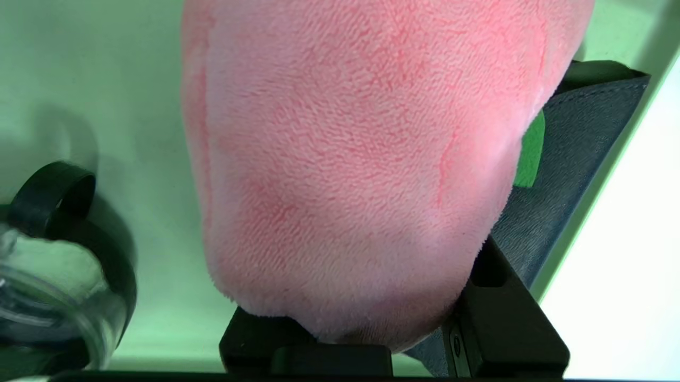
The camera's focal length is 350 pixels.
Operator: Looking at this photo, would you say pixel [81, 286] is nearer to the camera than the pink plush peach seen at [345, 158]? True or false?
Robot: false
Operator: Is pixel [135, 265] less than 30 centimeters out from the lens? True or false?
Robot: true
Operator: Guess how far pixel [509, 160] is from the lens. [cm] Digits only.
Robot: 6.9
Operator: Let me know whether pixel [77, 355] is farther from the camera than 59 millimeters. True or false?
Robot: true
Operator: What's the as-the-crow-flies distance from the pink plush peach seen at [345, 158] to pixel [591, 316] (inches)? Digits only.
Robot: 10.3
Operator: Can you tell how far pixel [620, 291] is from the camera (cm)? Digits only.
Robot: 23.1
